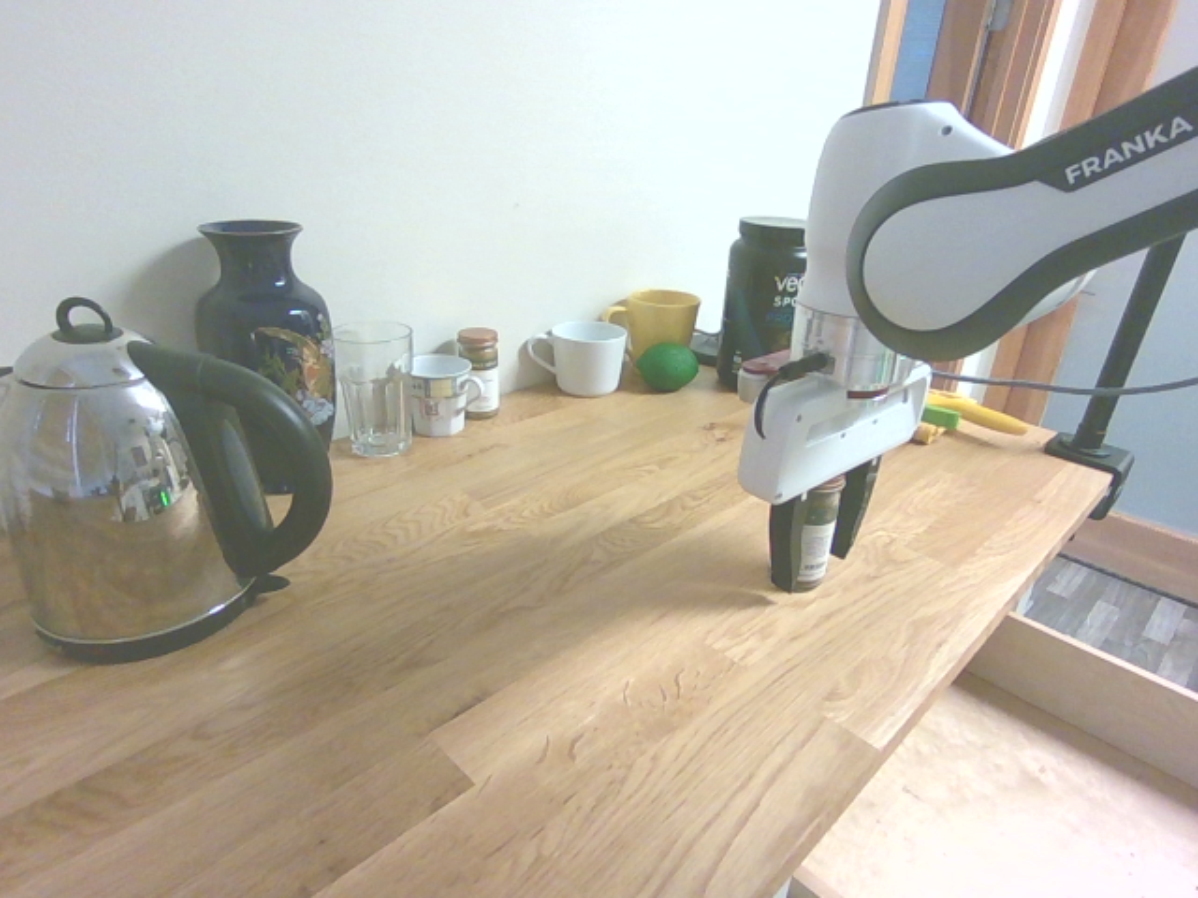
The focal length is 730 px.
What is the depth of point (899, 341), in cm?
39.3
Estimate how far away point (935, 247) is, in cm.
35.5
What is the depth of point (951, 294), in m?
0.357
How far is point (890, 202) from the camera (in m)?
0.373
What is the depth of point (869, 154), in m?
0.452
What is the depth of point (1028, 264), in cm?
33.8
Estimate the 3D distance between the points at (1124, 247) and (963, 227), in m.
0.065
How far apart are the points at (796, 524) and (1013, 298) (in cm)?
24.3
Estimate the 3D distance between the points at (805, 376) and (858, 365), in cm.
3.5
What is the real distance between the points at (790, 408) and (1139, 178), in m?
0.220
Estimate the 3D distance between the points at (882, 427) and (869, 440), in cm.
1.8
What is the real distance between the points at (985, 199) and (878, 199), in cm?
5.6
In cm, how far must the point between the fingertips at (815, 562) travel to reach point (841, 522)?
4.6
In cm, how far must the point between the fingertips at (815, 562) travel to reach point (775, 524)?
7.8
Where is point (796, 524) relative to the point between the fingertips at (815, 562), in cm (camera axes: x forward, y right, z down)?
-6.6, -3.3, -3.8
